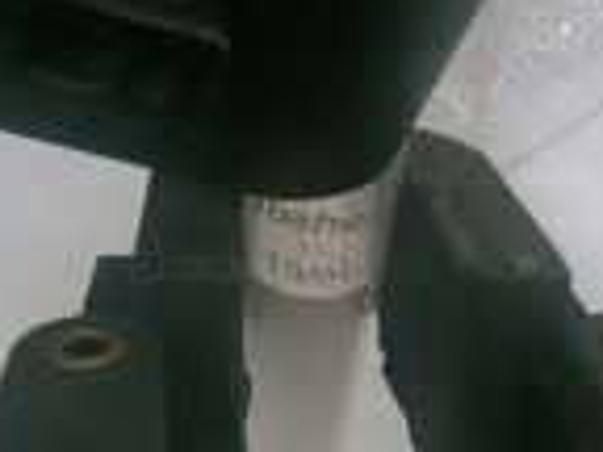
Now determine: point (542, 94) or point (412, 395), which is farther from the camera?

Point (542, 94)

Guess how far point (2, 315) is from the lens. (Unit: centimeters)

Approximately 21.5 cm

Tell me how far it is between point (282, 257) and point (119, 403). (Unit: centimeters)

Approximately 2.7 cm

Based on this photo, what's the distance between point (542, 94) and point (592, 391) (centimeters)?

Approximately 21.5 cm

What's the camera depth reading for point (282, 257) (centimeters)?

Approximately 8.8 cm

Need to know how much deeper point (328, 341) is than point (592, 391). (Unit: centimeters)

Approximately 2.6 cm

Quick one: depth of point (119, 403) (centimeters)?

Approximately 6.5 cm

